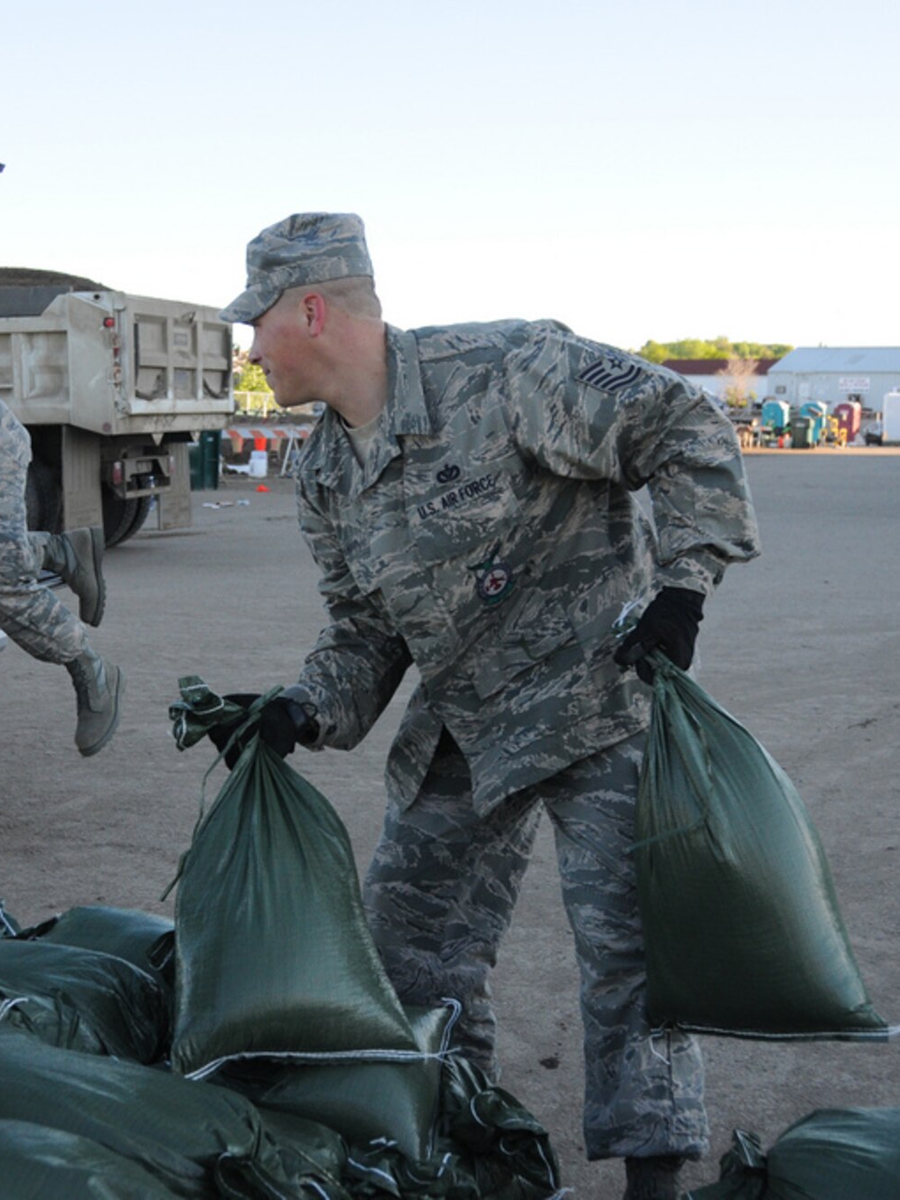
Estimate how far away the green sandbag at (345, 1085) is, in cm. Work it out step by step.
Endpoints: (207, 1080), (441, 1080)
Real size ~ 37.1 cm
Size in the image = 441 - 207 = 234 px
Focal length ~ 1500 px
Distance from the camera = focal length * real size / size in the image = 1500 * 37.1 / 234 = 237.8 cm
